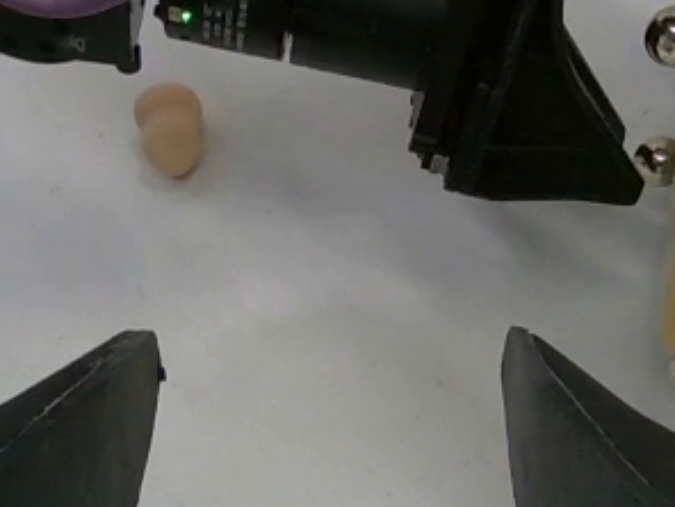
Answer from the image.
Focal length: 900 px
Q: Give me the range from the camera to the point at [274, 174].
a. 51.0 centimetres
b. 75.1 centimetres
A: a
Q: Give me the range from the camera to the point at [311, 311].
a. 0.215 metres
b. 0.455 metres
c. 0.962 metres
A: b
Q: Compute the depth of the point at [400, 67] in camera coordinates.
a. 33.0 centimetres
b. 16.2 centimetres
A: a
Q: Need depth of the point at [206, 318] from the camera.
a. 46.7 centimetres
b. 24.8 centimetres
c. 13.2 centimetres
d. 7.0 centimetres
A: a
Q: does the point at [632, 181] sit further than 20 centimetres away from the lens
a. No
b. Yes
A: b
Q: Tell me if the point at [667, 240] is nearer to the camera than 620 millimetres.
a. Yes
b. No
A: a
